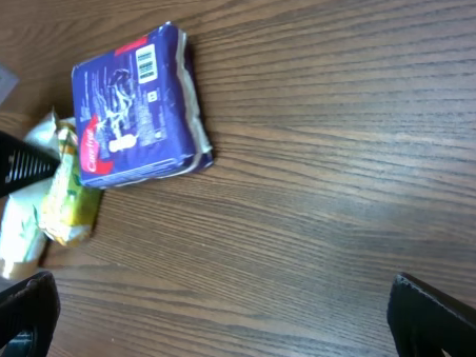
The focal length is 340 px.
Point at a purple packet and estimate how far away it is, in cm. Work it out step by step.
Location: (143, 140)
Edges: (123, 47), (149, 177)
Size in pixels = sqrt((149 - 123)^2 + (177 - 47)^2) = 133 px
Physical size ≈ 12.1 cm
Depth = focal length * physical size / size in pixels = 340 * 12.1 / 133 = 30.9 cm
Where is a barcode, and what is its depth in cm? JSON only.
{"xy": [145, 57], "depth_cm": 29.8}
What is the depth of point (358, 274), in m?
0.262
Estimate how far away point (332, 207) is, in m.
0.274
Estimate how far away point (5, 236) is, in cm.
39.0
